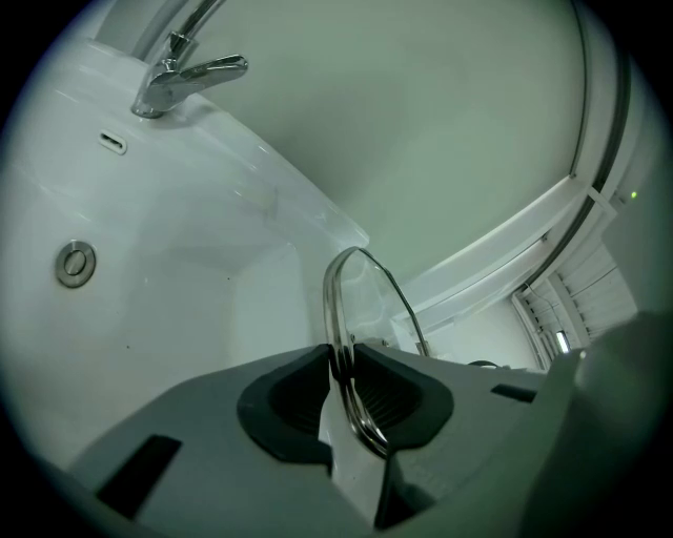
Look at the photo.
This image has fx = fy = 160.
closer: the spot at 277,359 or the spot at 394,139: the spot at 277,359
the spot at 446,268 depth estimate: 100.1 centimetres
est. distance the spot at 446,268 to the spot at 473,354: 279.2 centimetres
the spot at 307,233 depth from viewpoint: 30.4 centimetres
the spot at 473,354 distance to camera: 228.1 centimetres
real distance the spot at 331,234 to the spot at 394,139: 33.6 centimetres
